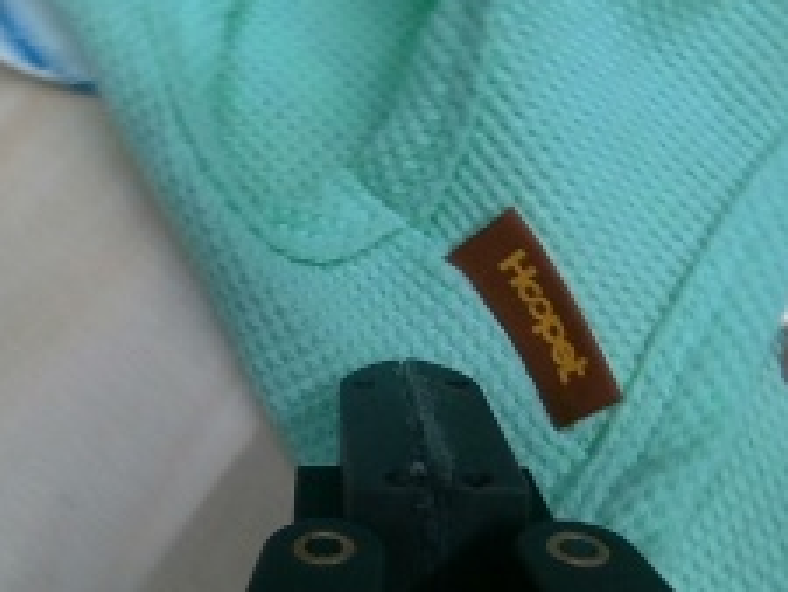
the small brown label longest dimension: 2.8 centimetres.
